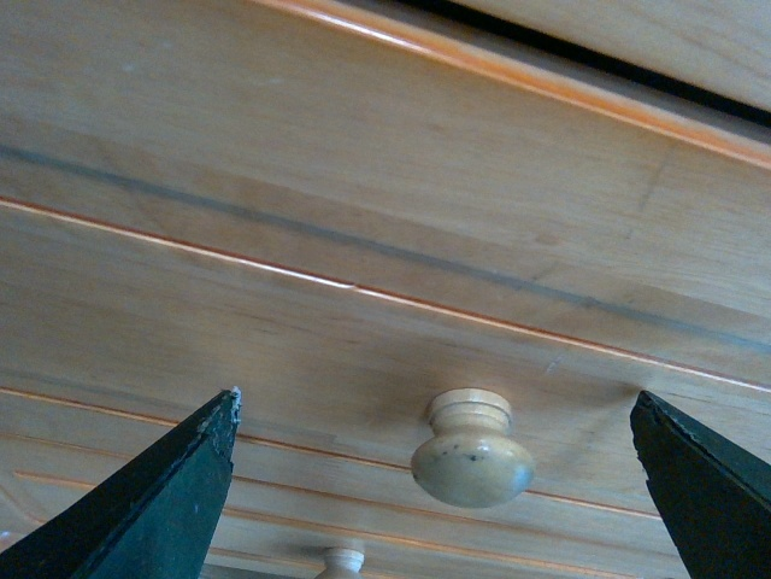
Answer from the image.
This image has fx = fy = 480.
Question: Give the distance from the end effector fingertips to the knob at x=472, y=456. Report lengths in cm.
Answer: 1.5 cm

